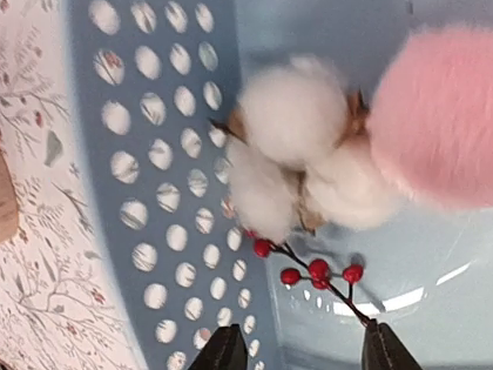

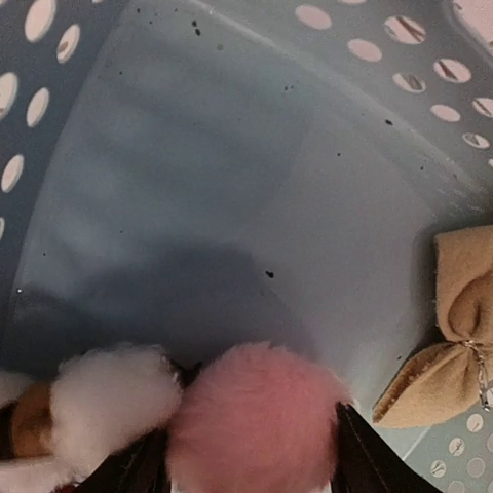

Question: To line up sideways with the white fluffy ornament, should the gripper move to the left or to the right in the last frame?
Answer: left

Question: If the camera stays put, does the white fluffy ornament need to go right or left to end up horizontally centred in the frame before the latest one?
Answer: left

